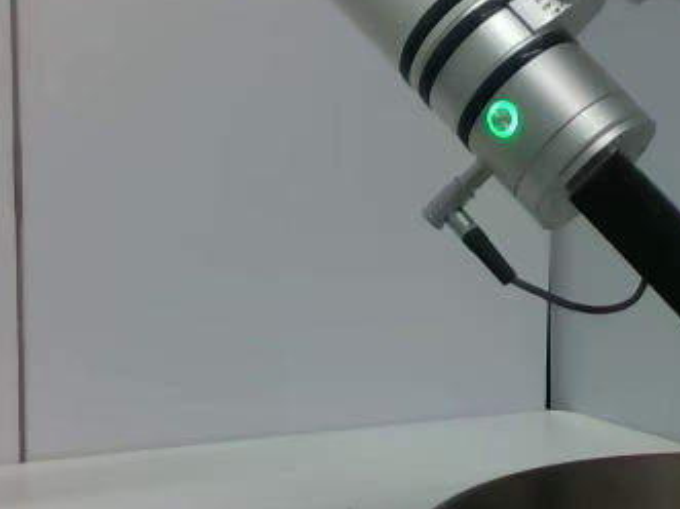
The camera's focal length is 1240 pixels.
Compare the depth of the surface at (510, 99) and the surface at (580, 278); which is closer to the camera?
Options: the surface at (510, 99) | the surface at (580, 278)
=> the surface at (510, 99)
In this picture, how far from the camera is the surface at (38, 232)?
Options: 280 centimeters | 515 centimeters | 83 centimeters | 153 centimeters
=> 83 centimeters
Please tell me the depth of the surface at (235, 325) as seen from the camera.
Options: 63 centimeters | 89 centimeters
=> 89 centimeters
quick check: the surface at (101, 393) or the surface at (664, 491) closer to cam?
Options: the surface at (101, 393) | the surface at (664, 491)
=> the surface at (664, 491)
